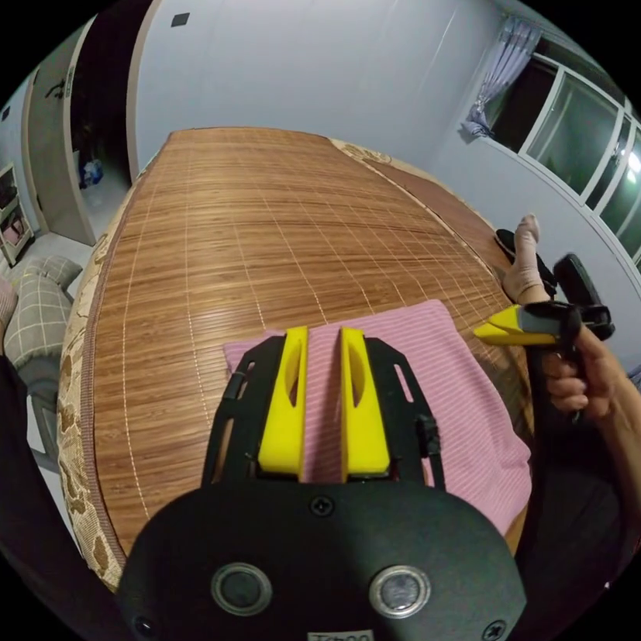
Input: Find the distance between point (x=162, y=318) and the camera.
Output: The camera is 0.195 metres from point (x=162, y=318).
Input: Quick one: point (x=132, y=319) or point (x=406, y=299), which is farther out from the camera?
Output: The farther one is point (x=406, y=299).
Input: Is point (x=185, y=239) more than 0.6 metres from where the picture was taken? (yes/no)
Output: no
